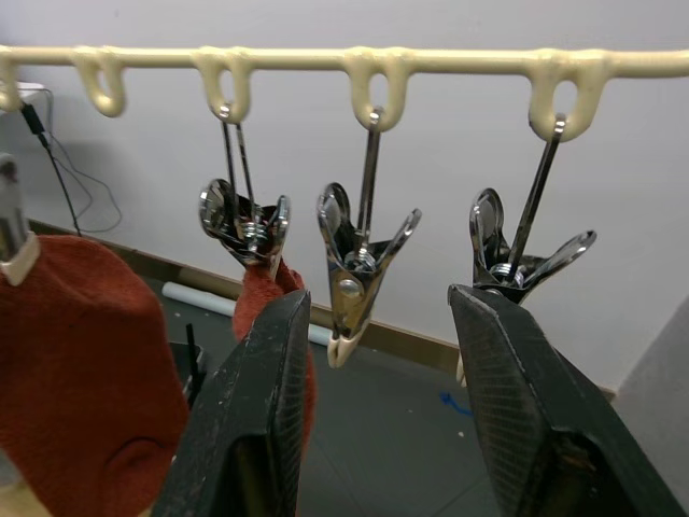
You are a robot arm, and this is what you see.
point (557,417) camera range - 61 millimeters
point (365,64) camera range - 154 millimeters
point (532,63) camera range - 137 millimeters
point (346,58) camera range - 155 millimeters
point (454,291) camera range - 107 millimeters
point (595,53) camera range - 133 millimeters
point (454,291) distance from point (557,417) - 48 millimeters
